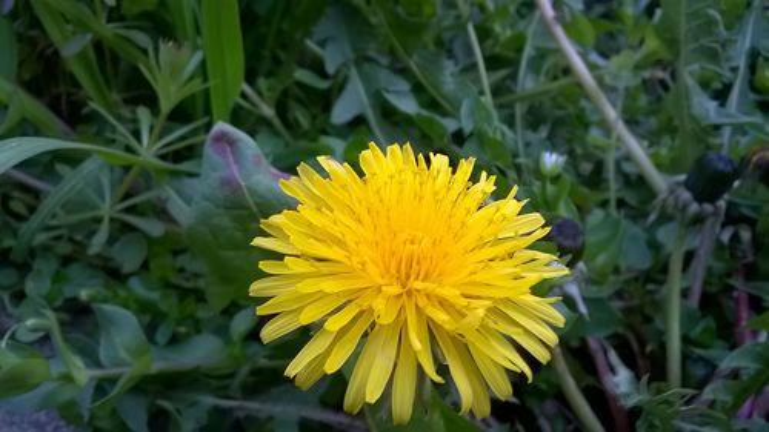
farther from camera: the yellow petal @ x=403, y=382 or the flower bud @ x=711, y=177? The flower bud
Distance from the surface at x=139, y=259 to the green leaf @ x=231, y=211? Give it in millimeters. About 33 mm
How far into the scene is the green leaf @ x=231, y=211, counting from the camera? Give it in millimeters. About 234 mm
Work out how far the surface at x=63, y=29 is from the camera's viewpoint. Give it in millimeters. About 267 mm
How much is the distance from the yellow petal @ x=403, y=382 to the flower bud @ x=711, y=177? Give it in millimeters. About 76 mm
